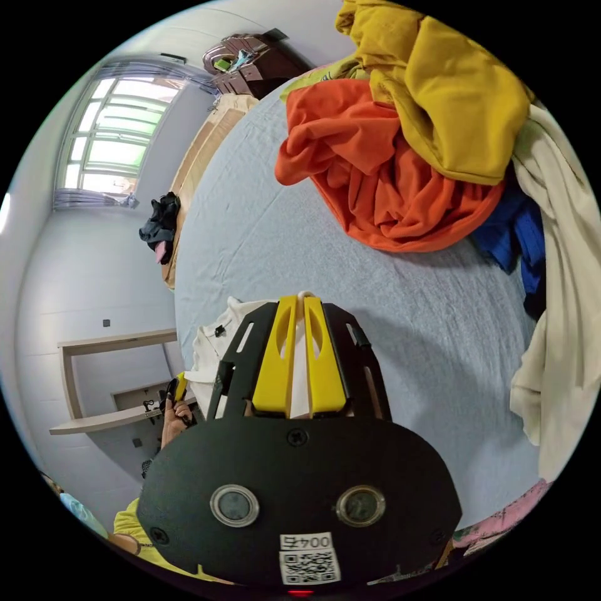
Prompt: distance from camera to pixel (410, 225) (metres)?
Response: 0.127 meters

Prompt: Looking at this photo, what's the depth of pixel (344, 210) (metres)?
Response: 0.214 meters

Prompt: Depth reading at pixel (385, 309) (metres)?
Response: 0.213 meters

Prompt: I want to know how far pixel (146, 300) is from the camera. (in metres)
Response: 2.208 meters

